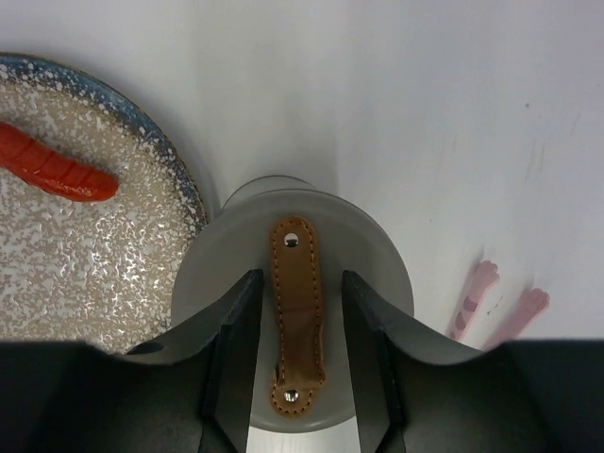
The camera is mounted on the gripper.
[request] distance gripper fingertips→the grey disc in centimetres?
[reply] 3 cm.
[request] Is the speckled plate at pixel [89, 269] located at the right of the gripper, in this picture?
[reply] No.
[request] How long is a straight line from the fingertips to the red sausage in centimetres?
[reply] 21 cm.
